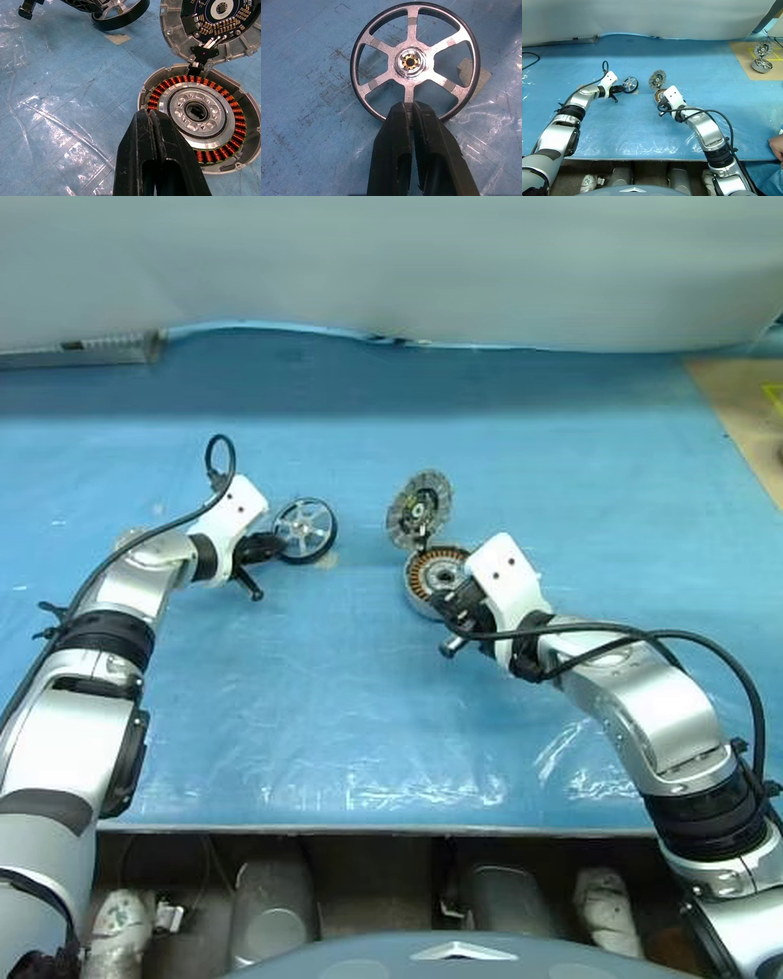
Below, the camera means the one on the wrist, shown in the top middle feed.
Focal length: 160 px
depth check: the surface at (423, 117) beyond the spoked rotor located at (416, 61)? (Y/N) N
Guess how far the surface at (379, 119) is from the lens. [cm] 11.4 centimetres
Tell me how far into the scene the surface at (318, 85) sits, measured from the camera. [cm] 14.6 centimetres
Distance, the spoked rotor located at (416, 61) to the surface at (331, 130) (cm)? 8.2 centimetres
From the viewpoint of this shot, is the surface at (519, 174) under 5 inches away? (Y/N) Y
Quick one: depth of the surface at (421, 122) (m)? 0.077 metres
